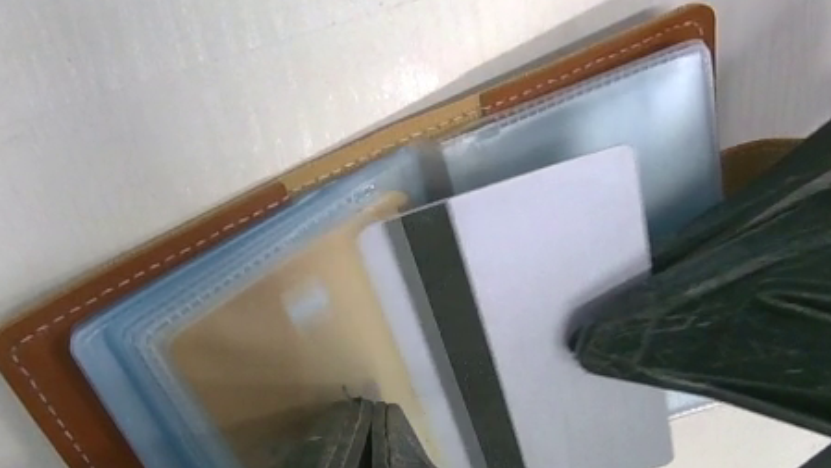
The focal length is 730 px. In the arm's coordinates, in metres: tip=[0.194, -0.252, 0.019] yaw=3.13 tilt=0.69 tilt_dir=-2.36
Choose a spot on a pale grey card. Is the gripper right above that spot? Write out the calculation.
Pale grey card: pixel (548, 324)
Spot straight below the gripper: (337, 381)
Error right in the picture ≈ 0.039 m
Error up in the picture ≈ 0.014 m
Picture right, in the arm's axes = (cos(yaw), sin(yaw)) = (cos(3.13), sin(3.13)) = (-1.000, 0.012)
Picture up, in the arm's axes = (-sin(yaw), cos(yaw)) = (-0.012, -1.000)
Move = error right · picture right + error up · picture up = 0.039 · (-1.000, 0.012) + 0.014 · (-0.012, -1.000) = (-0.039, -0.014) m
Target = tip + move = (0.194, -0.252) + (-0.039, -0.014) = (0.155, -0.266) m
Distance to move = √((-0.039)² + (-0.014)²) = 0.041 m
Lined up (within 0.02 m)? 0.041 ≥ 0.02, so no
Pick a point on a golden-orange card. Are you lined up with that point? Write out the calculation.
Golden-orange card: pixel (280, 343)
Spot straight below the gripper: (337, 381)
Error right in the picture ≈ -0.015 m
Error up in the picture ≈ 0.017 m
Picture right, in the arm's axes = (cos(yaw), sin(yaw)) = (cos(3.13), sin(3.13)) = (-1.000, 0.012)
Picture up, in the arm's axes = (-sin(yaw), cos(yaw)) = (-0.012, -1.000)
Move = error right · picture right + error up · picture up = -0.015 · (-1.000, 0.012) + 0.017 · (-0.012, -1.000) = (0.015, -0.017) m
Target = tip + move = (0.194, -0.252) + (0.015, -0.017) = (0.209, -0.269) m
Distance to move = √(0.015² + (-0.017)²) = 0.023 m
Lined up (within 0.02 m)? 0.023 ≥ 0.02, so no
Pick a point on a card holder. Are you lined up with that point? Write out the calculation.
Card holder: pixel (187, 315)
Spot straight below the gripper: (337, 381)
Error right in the picture ≈ -0.032 m
Error up in the picture ≈ 0.026 m
Picture right, in the arm's axes = (cos(yaw), sin(yaw)) = (cos(3.13), sin(3.13)) = (-1.000, 0.012)
Picture up, in the arm's axes = (-sin(yaw), cos(yaw)) = (-0.012, -1.000)
Move = error right · picture right + error up · picture up = -0.032 · (-1.000, 0.012) + 0.026 · (-0.012, -1.000) = (0.032, -0.026) m
Target = tip + move = (0.194, -0.252) + (0.032, -0.026) = (0.226, -0.278) m
Distance to move = √(0.032² + (-0.026)²) = 0.041 m
Lined up (within 0.02 m)? 0.041 ≥ 0.02, so no
